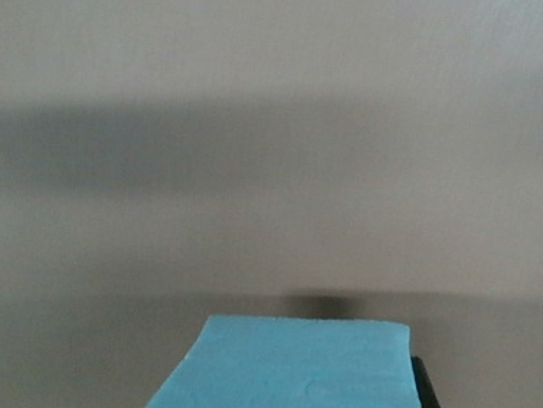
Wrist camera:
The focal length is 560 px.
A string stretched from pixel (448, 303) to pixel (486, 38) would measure 8.7 centimeters.
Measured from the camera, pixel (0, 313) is 21.3 centimeters away.
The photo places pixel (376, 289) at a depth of 18.6 centimeters.
